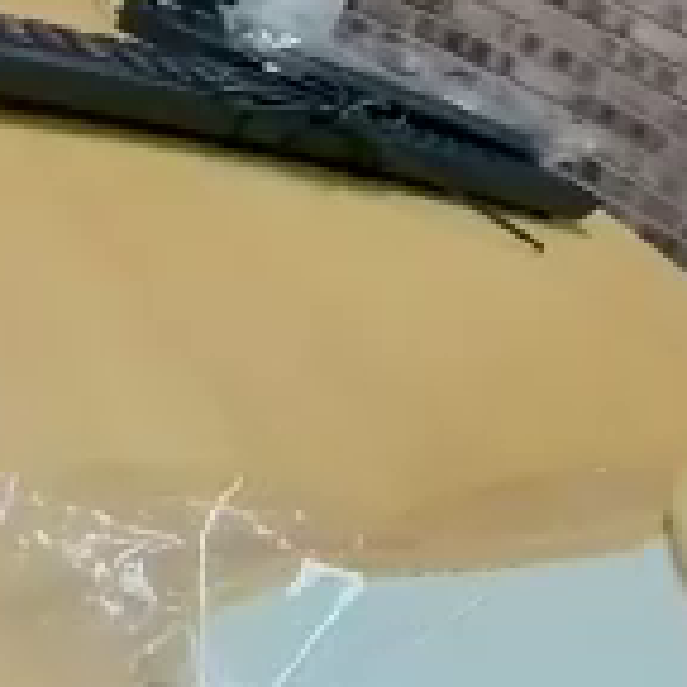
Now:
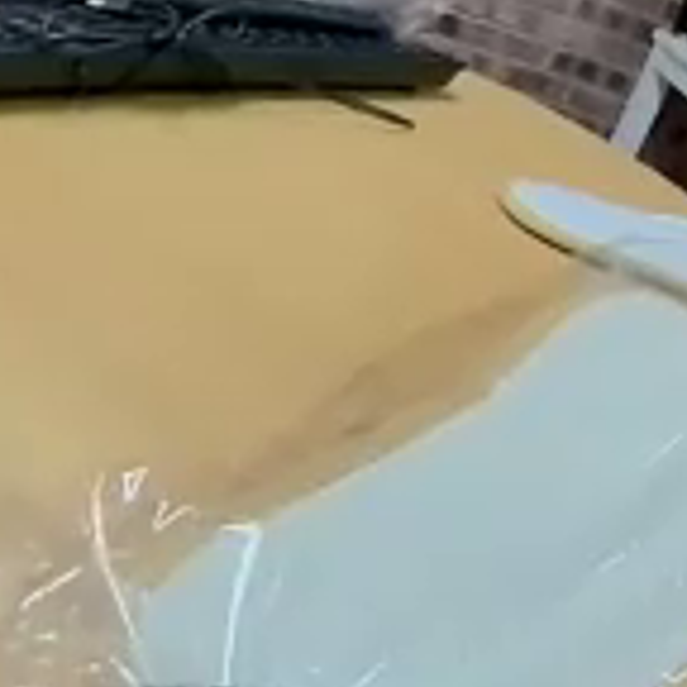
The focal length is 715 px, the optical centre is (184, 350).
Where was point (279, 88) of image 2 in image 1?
[426, 185]
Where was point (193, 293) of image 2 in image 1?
[318, 349]
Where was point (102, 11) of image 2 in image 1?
[276, 77]
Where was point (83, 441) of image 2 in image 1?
[194, 452]
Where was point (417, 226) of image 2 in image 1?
[536, 343]
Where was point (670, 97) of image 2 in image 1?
out of view
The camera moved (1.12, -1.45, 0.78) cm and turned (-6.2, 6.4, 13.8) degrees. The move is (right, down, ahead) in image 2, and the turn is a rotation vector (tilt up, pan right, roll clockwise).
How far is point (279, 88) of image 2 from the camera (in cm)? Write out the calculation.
Match in image 1: (426, 185)
Lens distortion: too large to triangulate
Depth by eye ~ 41.0 cm
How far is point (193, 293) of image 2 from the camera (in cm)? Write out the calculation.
Match in image 1: (318, 349)
Lens distortion: small
Corrected for the turn = (318, 349) rotated by (6.2, -6.4, -13.8) degrees = (225, 250)
Shift in y = 250 - 293 = -43 px
Pixels from centre = 250 - 350 = -100 px
Depth = (focal length * move down - pixels from centre * move ahead) / shift = (715 * (-1.45) - (-100) * 0.78) / (-43) = (-1036.75 - (-78)) / (-43) = -958.75 / (-43) = 22.3 cm
